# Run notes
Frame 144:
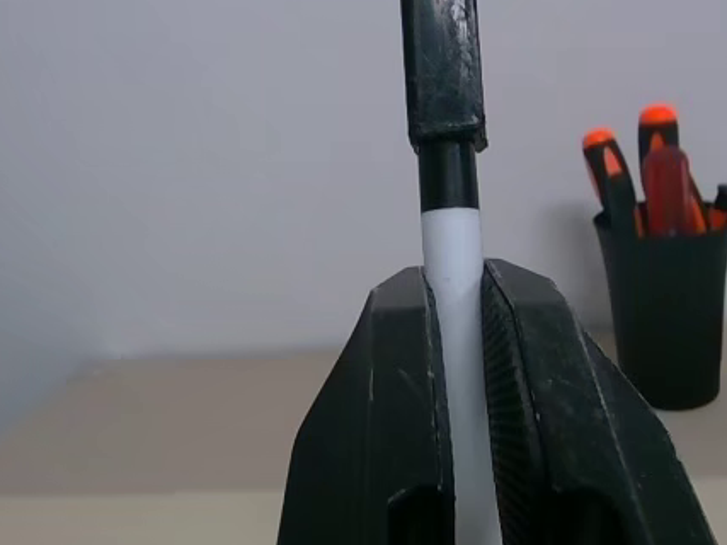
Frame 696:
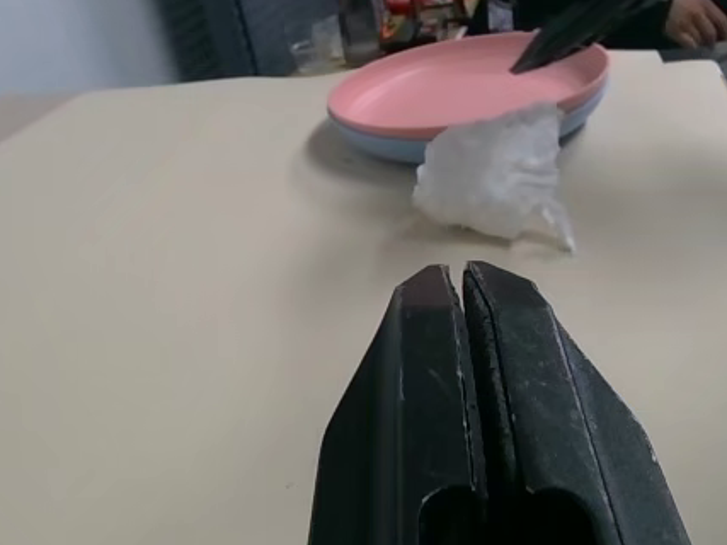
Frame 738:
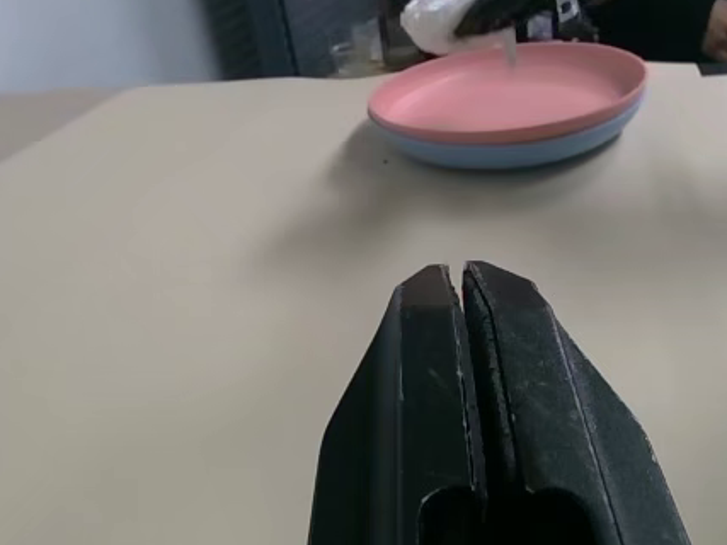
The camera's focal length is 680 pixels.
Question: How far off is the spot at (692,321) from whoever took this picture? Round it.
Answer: ~0.28 meters

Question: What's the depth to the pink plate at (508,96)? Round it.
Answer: ~0.51 meters

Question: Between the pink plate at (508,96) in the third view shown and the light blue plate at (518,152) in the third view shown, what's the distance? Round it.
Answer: ~0.13 meters

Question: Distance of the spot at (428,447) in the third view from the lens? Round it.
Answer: ~0.06 meters

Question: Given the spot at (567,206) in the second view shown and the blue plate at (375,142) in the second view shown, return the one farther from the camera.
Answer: The blue plate at (375,142) in the second view shown

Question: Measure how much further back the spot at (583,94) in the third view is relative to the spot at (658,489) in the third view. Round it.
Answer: ~0.42 meters

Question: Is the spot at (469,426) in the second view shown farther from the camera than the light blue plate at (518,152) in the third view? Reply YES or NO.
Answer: NO

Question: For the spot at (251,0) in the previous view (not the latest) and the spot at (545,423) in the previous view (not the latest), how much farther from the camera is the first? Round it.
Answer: ~1.08 meters

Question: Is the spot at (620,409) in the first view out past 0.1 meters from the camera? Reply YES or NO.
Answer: NO

